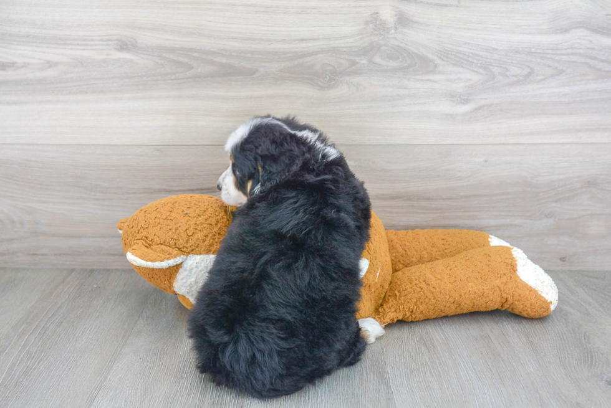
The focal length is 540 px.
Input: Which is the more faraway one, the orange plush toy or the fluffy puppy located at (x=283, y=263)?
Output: When the orange plush toy and the fluffy puppy located at (x=283, y=263) are compared by camera distance, the farther is the orange plush toy.
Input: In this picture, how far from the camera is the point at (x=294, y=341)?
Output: Seen from the camera, the point at (x=294, y=341) lies at a depth of 56.5 centimeters.
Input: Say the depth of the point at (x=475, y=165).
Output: The range from the camera to the point at (x=475, y=165) is 82.9 centimeters.
